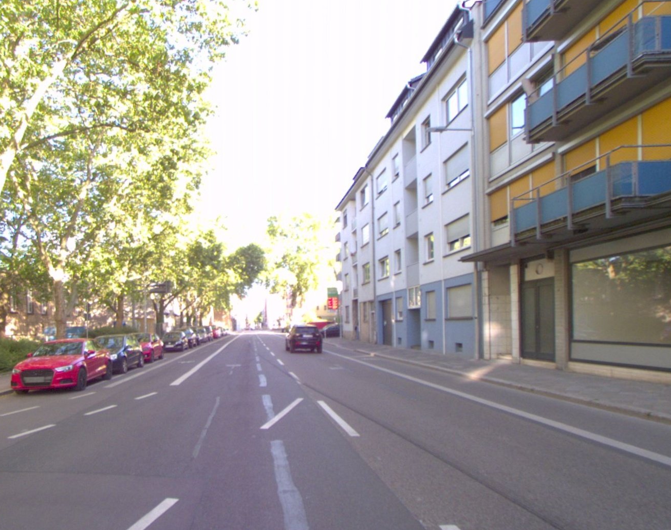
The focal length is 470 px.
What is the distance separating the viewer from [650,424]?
27.3ft

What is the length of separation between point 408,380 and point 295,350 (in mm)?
11558

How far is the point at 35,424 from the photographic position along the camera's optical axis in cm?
746

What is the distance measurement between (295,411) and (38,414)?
5369mm

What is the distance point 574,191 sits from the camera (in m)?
12.0

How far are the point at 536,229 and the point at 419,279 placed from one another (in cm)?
1241

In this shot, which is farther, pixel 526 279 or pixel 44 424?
pixel 526 279

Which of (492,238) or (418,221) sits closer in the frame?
(492,238)

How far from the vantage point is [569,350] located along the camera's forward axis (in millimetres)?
14172

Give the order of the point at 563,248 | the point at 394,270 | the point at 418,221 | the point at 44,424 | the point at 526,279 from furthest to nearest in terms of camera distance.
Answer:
the point at 394,270, the point at 418,221, the point at 526,279, the point at 563,248, the point at 44,424

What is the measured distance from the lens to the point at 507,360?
57.7 feet

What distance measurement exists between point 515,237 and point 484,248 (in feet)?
15.3

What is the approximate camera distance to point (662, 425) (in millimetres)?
8136

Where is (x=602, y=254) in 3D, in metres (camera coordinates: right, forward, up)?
(6.36, 13.29, 0.12)

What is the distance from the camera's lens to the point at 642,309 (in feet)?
48.0

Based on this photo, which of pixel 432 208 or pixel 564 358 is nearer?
pixel 564 358

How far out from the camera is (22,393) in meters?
10.1

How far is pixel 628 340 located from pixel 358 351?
51.7ft

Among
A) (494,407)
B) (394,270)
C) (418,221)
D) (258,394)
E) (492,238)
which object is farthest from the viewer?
(394,270)

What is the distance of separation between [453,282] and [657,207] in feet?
36.5

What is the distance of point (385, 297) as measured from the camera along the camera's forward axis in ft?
104

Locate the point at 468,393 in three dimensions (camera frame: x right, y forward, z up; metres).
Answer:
(3.06, 11.76, -3.14)

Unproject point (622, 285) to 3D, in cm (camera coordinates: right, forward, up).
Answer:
(755, 1461, -71)
